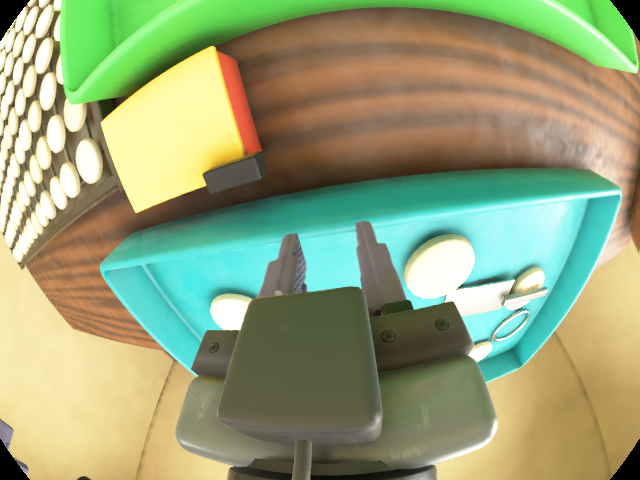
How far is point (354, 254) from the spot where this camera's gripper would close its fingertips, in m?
0.130

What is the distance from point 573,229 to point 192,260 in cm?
69.4

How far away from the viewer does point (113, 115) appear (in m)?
0.139

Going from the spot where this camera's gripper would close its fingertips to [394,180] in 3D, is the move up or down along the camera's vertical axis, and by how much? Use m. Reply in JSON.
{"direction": "up", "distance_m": 0.066}

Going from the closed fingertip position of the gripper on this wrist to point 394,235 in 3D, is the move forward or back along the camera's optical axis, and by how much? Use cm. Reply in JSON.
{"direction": "forward", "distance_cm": 10.7}

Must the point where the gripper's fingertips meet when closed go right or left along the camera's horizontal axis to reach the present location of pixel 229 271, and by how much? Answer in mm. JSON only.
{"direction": "left", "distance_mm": 135}

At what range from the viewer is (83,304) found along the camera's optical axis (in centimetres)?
44.7

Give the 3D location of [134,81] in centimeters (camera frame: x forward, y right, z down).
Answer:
(13.7, -19.2, -16.4)

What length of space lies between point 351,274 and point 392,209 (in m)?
0.147

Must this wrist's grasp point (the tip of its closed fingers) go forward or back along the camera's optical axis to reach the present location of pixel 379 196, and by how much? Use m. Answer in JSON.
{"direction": "forward", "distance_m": 0.039}

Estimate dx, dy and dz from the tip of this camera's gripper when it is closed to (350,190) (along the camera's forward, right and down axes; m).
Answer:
(0.062, 0.024, -0.052)

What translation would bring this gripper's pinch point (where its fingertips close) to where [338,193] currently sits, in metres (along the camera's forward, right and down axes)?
(0.061, 0.011, -0.049)

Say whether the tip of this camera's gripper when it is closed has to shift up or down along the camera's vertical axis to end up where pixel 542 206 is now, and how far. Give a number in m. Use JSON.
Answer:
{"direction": "up", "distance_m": 0.055}

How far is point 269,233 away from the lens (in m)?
0.180

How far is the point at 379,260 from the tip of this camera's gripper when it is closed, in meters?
0.055

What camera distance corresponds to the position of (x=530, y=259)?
0.285 m

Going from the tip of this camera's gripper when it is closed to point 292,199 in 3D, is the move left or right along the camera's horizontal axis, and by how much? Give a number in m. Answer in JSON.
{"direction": "left", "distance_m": 0.035}

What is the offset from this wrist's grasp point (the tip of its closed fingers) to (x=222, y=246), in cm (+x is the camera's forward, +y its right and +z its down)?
(2.7, -9.1, 0.3)

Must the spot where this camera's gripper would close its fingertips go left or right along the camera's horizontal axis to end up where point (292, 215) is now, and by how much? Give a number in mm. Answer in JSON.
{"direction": "left", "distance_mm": 31}
